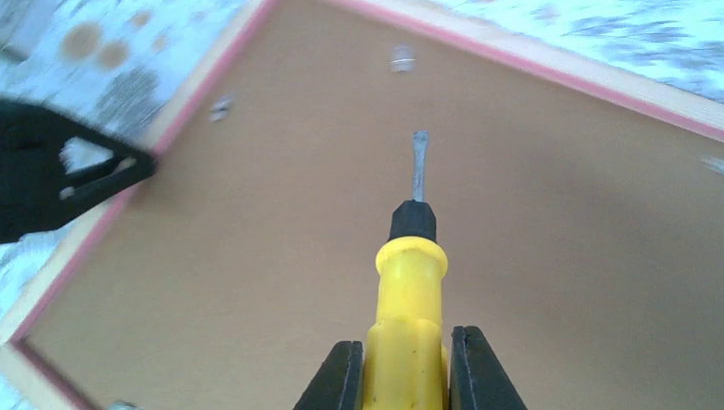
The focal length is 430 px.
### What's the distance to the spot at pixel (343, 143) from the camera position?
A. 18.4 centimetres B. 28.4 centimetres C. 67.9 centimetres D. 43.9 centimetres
B

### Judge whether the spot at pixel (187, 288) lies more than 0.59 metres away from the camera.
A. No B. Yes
A

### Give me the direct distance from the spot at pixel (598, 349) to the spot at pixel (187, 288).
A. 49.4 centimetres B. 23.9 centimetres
B

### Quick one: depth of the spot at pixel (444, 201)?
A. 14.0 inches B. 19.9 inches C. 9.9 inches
C

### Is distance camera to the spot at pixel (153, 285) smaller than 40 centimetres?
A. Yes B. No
A

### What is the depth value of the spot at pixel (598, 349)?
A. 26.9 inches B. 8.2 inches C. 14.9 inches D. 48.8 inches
B

